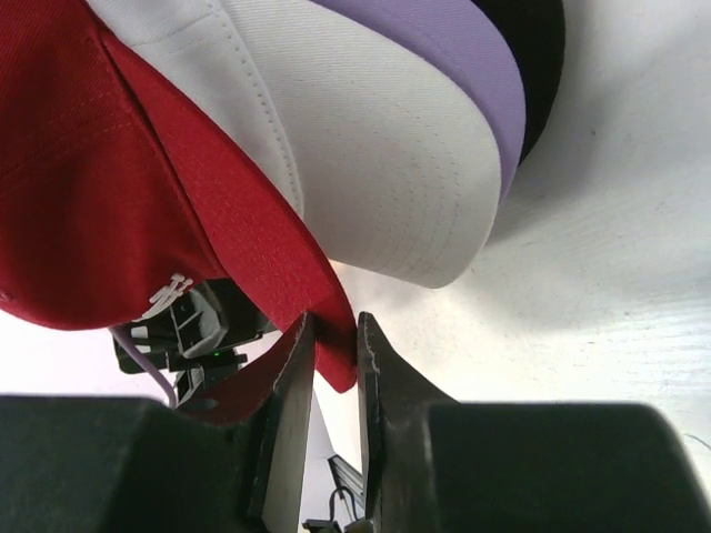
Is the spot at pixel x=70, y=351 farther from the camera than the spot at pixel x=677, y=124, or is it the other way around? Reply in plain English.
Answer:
From the camera's viewpoint, the farther of the spot at pixel x=70, y=351 and the spot at pixel x=677, y=124 is the spot at pixel x=70, y=351.
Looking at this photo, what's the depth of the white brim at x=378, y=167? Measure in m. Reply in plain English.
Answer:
Looking through the camera, the white brim at x=378, y=167 is about 0.150 m away.
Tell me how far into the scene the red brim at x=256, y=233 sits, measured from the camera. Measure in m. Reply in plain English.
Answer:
The depth at the red brim at x=256, y=233 is 0.135 m.
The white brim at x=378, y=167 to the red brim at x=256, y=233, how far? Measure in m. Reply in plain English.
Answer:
The distance of the white brim at x=378, y=167 from the red brim at x=256, y=233 is about 0.048 m.
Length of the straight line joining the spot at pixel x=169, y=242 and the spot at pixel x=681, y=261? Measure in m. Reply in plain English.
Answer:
Measured in 3D, the distance from the spot at pixel x=169, y=242 to the spot at pixel x=681, y=261 is 0.203 m.
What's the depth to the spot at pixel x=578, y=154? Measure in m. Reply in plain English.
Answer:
The spot at pixel x=578, y=154 is at a depth of 0.196 m.
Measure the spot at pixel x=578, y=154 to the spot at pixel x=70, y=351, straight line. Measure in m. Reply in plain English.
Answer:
distance from the spot at pixel x=578, y=154 to the spot at pixel x=70, y=351 is roughly 1.012 m
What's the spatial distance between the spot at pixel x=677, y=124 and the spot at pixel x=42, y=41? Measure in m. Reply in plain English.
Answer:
The segment joining the spot at pixel x=677, y=124 and the spot at pixel x=42, y=41 has a length of 0.207 m.
